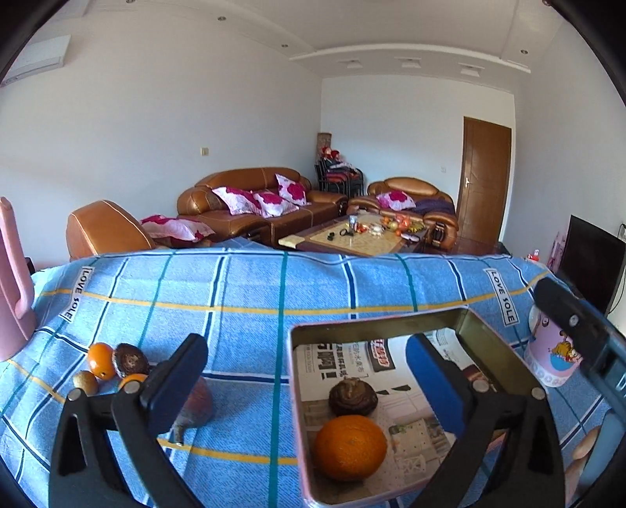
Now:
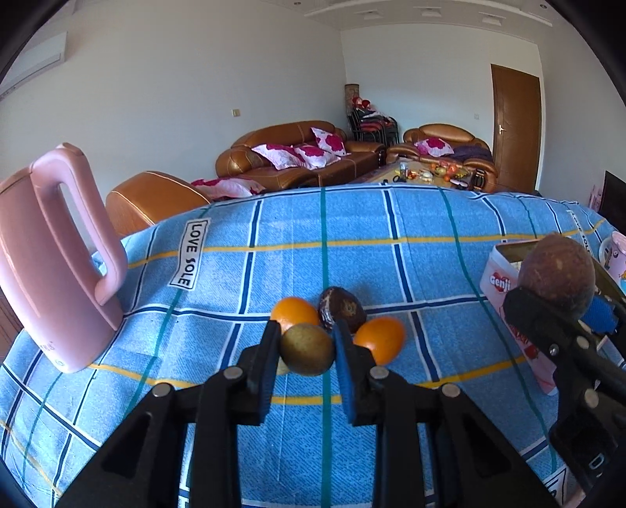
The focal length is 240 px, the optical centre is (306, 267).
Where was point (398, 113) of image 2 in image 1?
[366, 165]
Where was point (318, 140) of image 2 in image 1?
[280, 187]
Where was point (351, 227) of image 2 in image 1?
[178, 291]
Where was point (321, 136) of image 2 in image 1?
[283, 184]
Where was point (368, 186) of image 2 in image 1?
[211, 251]
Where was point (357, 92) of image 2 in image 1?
[328, 141]
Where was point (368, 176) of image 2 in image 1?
[317, 228]
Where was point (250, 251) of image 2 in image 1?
[108, 301]
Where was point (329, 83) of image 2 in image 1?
[302, 131]
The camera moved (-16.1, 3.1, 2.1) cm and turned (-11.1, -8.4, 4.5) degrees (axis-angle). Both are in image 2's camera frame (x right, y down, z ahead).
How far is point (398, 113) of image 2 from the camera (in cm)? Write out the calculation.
Match in image 1: (366, 165)
Lens distortion: too large to triangulate
Estimated depth ≈ 320.2 cm
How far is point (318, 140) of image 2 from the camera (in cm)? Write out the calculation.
Match in image 1: (280, 187)
Lens distortion: too large to triangulate
Estimated depth ≈ 259.7 cm
